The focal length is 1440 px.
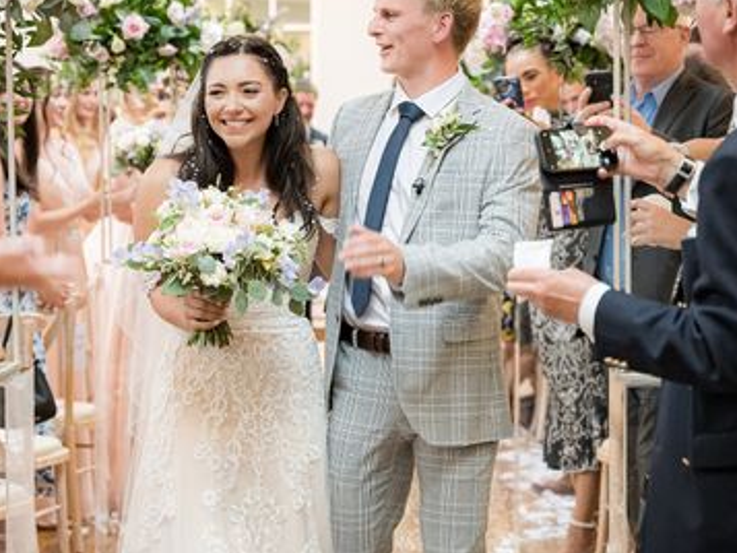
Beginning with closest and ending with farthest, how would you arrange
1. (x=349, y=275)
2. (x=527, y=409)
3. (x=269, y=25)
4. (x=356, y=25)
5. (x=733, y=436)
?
(x=733, y=436)
(x=349, y=275)
(x=269, y=25)
(x=527, y=409)
(x=356, y=25)

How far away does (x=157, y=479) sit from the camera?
133 inches

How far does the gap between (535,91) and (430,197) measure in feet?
9.65

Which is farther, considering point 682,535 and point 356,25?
point 356,25

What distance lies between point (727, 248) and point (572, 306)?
0.34 metres

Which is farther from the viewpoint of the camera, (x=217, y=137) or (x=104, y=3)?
(x=104, y=3)

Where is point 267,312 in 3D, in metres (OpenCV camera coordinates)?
(-0.24, 0.09, 3.44)

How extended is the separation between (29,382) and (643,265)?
1.99 metres

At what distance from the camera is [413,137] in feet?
11.4

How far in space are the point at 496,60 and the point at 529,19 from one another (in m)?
2.38

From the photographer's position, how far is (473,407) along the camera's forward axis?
11.0 ft

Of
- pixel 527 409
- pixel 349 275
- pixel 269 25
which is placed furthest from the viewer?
pixel 527 409

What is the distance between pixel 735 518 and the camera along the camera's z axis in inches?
98.1

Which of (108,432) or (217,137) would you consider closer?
(217,137)

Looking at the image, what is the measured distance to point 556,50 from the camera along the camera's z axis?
5808 mm

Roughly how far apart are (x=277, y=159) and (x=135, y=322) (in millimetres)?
1912

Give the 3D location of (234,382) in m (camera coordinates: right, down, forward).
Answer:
(-0.32, 0.25, 3.38)

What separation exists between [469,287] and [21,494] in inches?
47.7

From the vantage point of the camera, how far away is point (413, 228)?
3378 mm

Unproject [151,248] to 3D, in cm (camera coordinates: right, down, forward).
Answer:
(-49, -6, 321)

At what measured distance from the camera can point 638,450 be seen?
4588mm

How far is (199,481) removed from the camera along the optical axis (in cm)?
335

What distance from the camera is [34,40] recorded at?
350 cm
